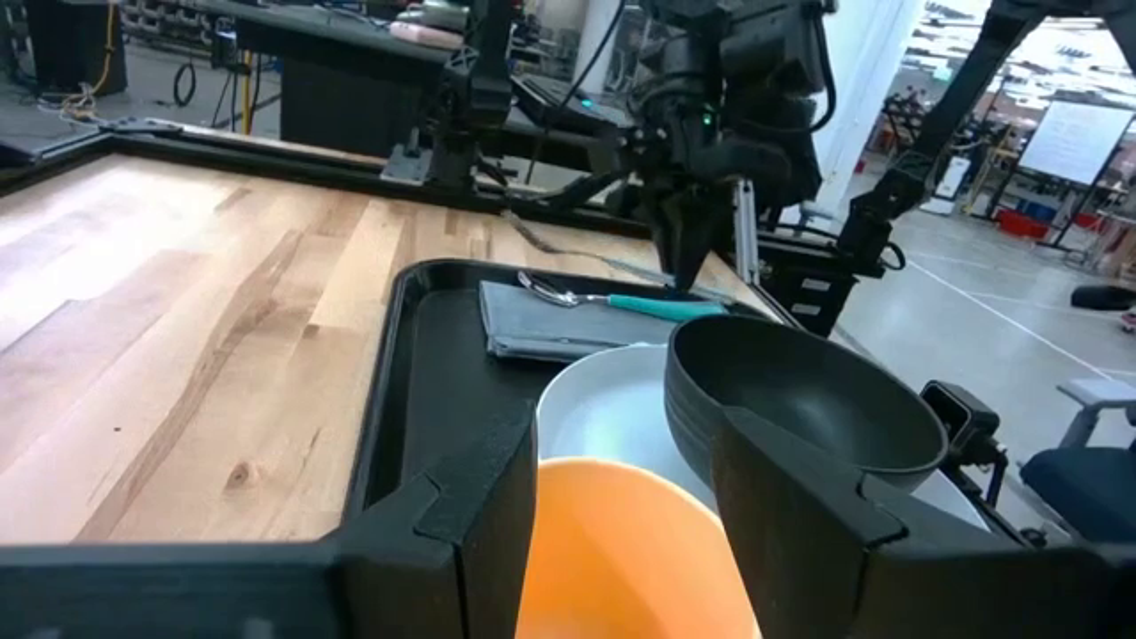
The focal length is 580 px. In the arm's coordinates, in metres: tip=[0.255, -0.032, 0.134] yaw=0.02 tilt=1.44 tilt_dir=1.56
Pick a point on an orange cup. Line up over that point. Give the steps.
Orange cup: pixel (632, 575)
Where the gripper would land: below the picture
Error right in the picture ≈ 0.038 m
Error up in the picture ≈ 0.060 m
Picture right, in the arm's axes = (cos(yaw), sin(yaw)) = (cos(0.02), sin(0.02)) = (1.000, 0.020)
Picture up, in the arm's axes = (-sin(yaw), cos(yaw)) = (-0.020, 1.000)
Move = error right * picture right + error up * picture up = 0.038 * (1.000, 0.020) + 0.060 * (-0.020, 1.000) = (0.037, 0.061) m
Target = tip + move = (0.255, -0.032) + (0.037, 0.061) = (0.292, 0.029) m
Length of the move = sqrt(0.037^2 + 0.061^2) = 0.071 m
Lined up before moving (within 0.02 m)? 0.071 >= 0.02, so no
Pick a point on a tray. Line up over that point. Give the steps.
Tray: pixel (448, 389)
Where the gripper would land: below the picture
Error right in the picture ≈ -0.060 m
Error up in the picture ≈ 0.235 m
Picture right, in the arm's axes = (cos(yaw), sin(yaw)) = (cos(0.02), sin(0.02)) = (1.000, 0.020)
Picture up, in the arm's axes = (-sin(yaw), cos(yaw)) = (-0.020, 1.000)
Move = error right * picture right + error up * picture up = -0.060 * (1.000, 0.020) + 0.235 * (-0.020, 1.000) = (-0.065, 0.234) m
Target = tip + move = (0.255, -0.032) + (-0.065, 0.234) = (0.190, 0.202) m
Length of the move = sqrt((-0.065)^2 + 0.234^2) = 0.243 m
Lined up before moving (within 0.02 m)? 0.243 >= 0.02, so no
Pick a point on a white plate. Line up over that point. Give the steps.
White plate: pixel (600, 416)
Where the gripper would land: below the picture
Error right in the picture ≈ 0.041 m
Error up in the picture ≈ 0.217 m
Picture right, in the arm's axes = (cos(yaw), sin(yaw)) = (cos(0.02), sin(0.02)) = (1.000, 0.020)
Picture up, in the arm's axes = (-sin(yaw), cos(yaw)) = (-0.020, 1.000)
Move = error right * picture right + error up * picture up = 0.041 * (1.000, 0.020) + 0.217 * (-0.020, 1.000) = (0.037, 0.218) m
Target = tip + move = (0.255, -0.032) + (0.037, 0.218) = (0.292, 0.186) m
Length of the move = sqrt(0.037^2 + 0.218^2) = 0.221 m
Lined up before moving (within 0.02 m)? 0.221 >= 0.02, so no
